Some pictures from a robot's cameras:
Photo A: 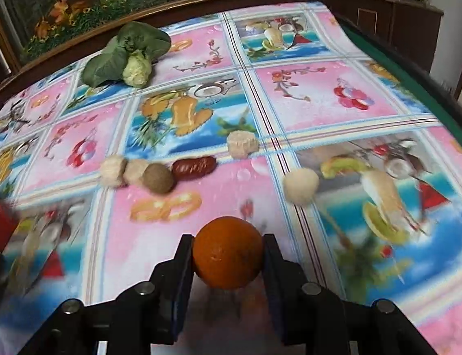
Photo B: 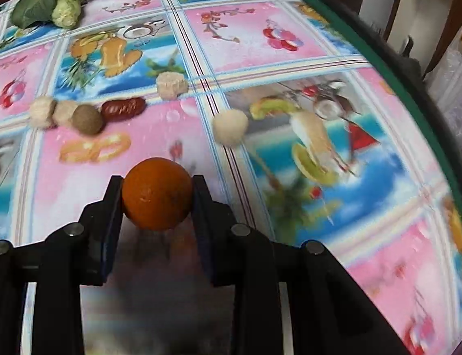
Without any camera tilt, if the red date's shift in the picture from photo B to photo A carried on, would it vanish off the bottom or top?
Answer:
bottom
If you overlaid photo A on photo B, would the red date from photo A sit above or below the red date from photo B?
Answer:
below
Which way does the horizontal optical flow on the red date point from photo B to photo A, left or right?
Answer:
right
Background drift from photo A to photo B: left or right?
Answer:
left
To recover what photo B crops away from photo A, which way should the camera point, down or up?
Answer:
up
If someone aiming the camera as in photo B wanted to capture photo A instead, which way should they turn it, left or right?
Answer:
left
